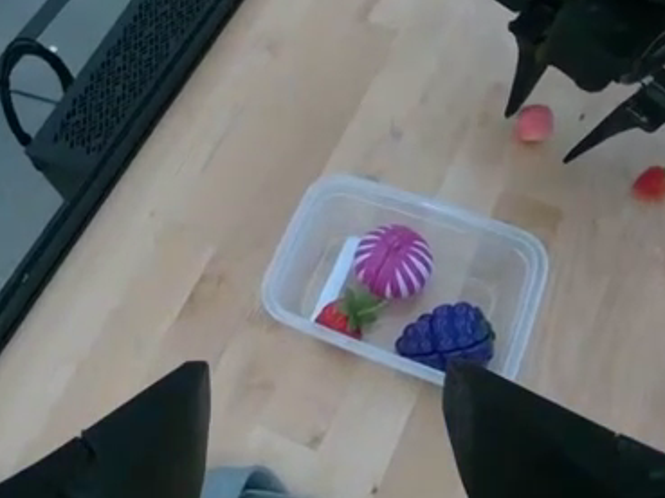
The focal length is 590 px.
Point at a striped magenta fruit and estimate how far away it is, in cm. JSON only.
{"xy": [391, 257], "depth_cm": 40.6}
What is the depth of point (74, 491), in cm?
6.0
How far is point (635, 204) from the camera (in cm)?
45.0
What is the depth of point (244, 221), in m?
0.478
